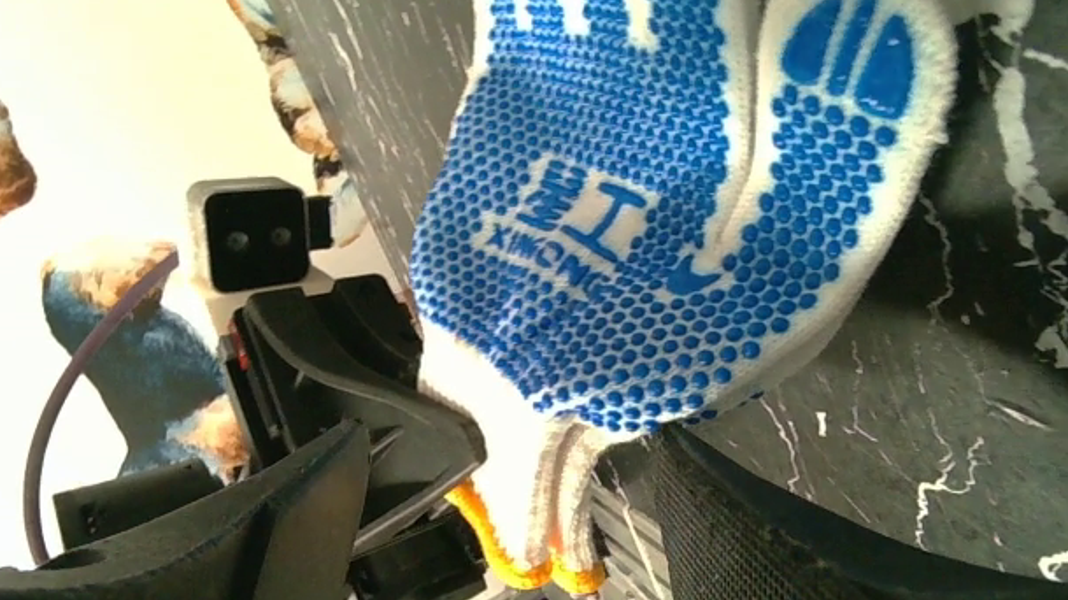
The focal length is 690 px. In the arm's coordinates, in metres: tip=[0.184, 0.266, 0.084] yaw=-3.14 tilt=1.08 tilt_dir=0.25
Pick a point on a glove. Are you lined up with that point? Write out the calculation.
Glove: at (667, 204)
Going straight down, the gripper lands at: (562, 411)
Gap right in the picture ≈ -0.023 m (measured in the arm's xy plane; from this camera angle, the point appears right of the landing spot)
Gap up in the picture ≈ 0.023 m
Picture right, in the arm's axes = (cos(yaw), sin(yaw)) = (cos(-3.14), sin(-3.14)) = (-1.000, -0.002)
Picture up, in the arm's axes = (-sin(yaw), cos(yaw)) = (0.002, -1.000)
Move = gap right × picture right + gap up × picture up = -0.023 × (-1.000, -0.002) + 0.023 × (0.002, -1.000) = (0.023, -0.023) m
Goal = tip + move = (0.184, 0.266) + (0.023, -0.023) = (0.207, 0.243) m
Distance to move = √(0.023² + (-0.023)²) = 0.033 m
Lined up (within 0.02 m)? 0.033 ≥ 0.02, so no
